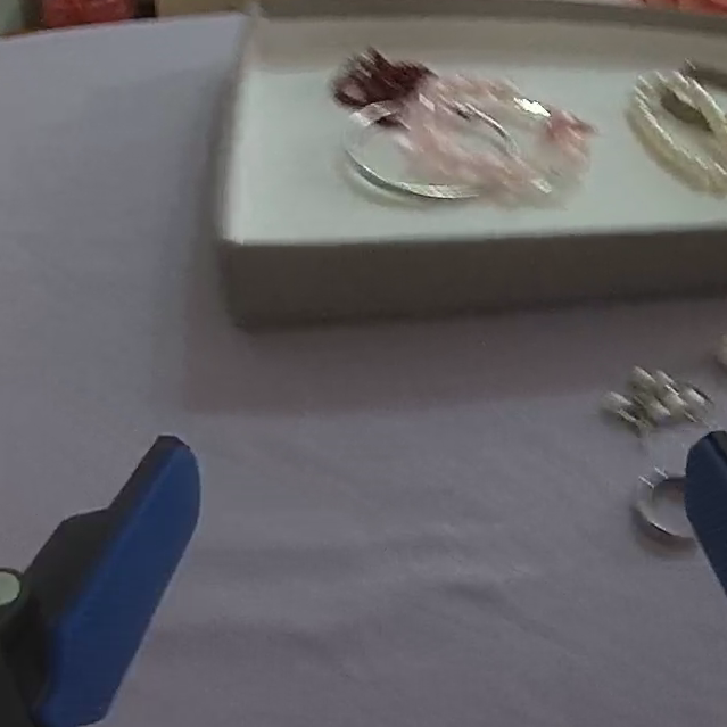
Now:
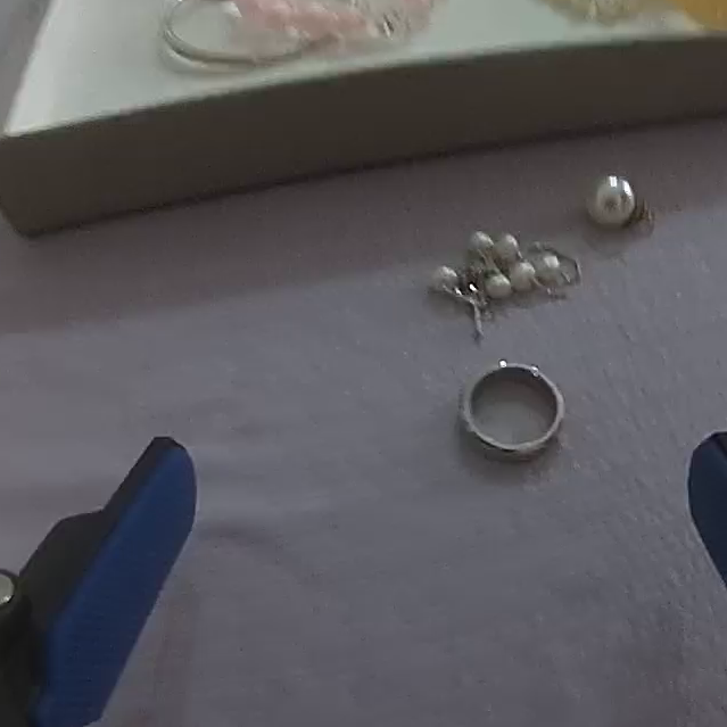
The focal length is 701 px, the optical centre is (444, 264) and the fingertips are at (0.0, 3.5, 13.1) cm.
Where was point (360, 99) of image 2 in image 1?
[544, 254]
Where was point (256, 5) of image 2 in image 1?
[435, 146]
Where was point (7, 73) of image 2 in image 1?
[231, 180]
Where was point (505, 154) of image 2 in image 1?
[650, 305]
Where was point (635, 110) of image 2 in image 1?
out of view
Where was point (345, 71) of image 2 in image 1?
[537, 231]
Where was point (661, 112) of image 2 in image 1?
out of view
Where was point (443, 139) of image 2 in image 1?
[609, 291]
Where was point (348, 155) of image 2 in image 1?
[537, 297]
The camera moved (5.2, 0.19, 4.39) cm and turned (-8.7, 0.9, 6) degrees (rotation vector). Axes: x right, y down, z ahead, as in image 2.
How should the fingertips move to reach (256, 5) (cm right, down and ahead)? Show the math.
Same point in image 1: (435, 146)
Lens distortion: too large to triangulate
Depth ≈ 23.5 cm
Right of the camera ≈ -6.8 cm
Down from the camera ≈ -9.4 cm
From the fingertips = (right, down, depth) - fingertips = (-6.8, -9.4, 23.5) - (0.0, 3.5, 13.1) = (-6.8, -12.9, 10.4) cm
Between the fingers? no
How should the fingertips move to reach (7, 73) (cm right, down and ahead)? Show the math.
Same point in image 1: (231, 180)
Lens distortion: too large to triangulate
Depth ≈ 17.8 cm
Right of the camera ≈ -13.4 cm
Down from the camera ≈ -5.8 cm
From the fingertips = (right, down, depth) - fingertips = (-13.4, -5.8, 17.8) - (0.0, 3.5, 13.1) = (-13.4, -9.3, 4.7) cm
Between the fingers? no
